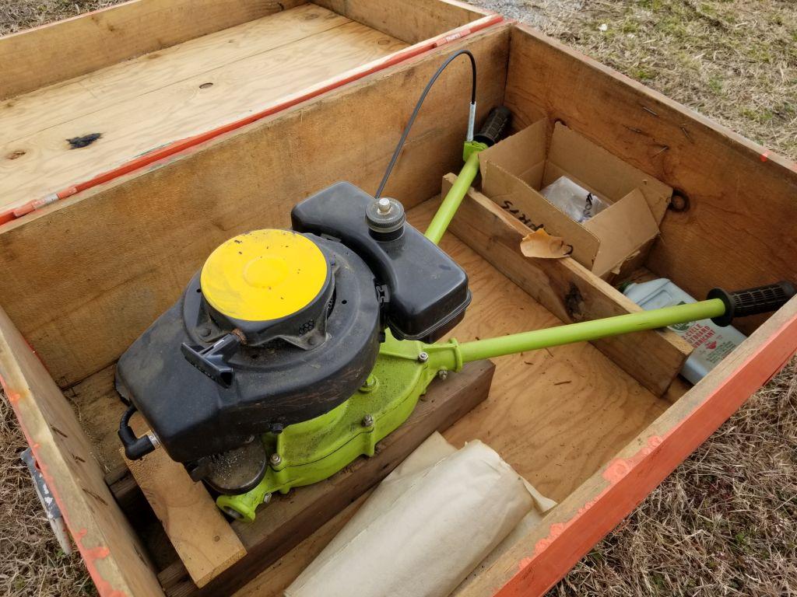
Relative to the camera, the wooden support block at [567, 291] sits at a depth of 1.25 metres.
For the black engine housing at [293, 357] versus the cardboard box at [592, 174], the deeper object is the cardboard box.
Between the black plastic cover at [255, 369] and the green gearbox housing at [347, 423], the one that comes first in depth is the black plastic cover.
